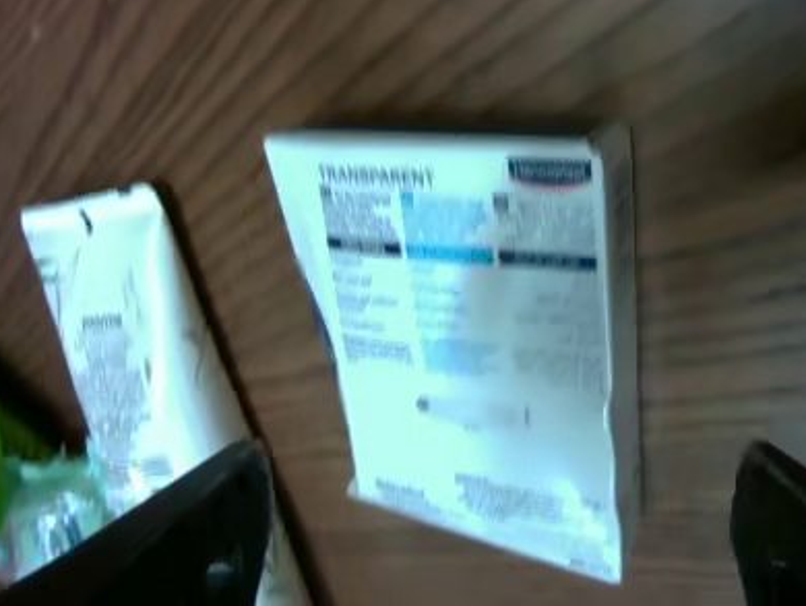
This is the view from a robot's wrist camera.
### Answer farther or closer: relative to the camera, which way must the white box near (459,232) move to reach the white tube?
Farther.

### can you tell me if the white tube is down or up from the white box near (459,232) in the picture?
Down.

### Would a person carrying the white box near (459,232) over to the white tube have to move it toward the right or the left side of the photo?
Left.

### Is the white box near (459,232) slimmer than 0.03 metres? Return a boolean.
False

